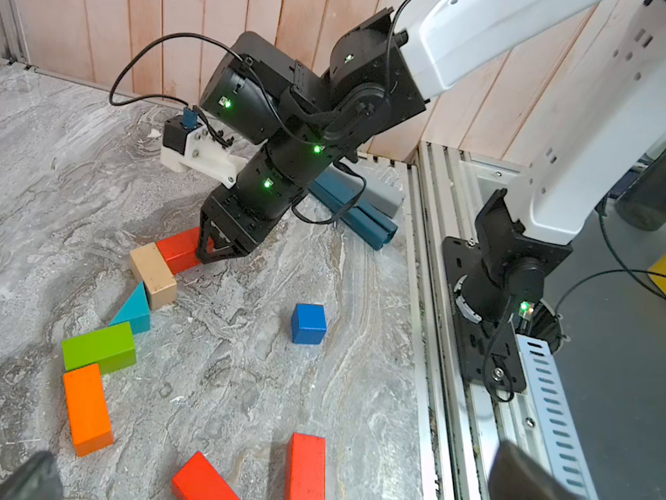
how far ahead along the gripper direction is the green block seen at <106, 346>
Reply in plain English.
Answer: Still 0.239 m.
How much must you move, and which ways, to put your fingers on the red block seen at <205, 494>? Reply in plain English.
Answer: The move is 0.052 m to the left, 0.241 m down and 0.145 m forward.
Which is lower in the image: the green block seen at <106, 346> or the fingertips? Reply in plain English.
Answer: In the image, the fingertips appear lower than the green block seen at <106, 346>.
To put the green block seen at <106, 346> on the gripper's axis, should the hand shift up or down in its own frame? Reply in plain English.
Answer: To aim directly at the green block seen at <106, 346>, the end effector must shift, in its own frame, down.
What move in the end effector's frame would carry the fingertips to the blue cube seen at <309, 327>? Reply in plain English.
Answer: In the gripper frame, the offset from the fingertips to the blue cube seen at <309, 327> is 0.036 m to the right, 0.209 m down and 0.287 m forward.
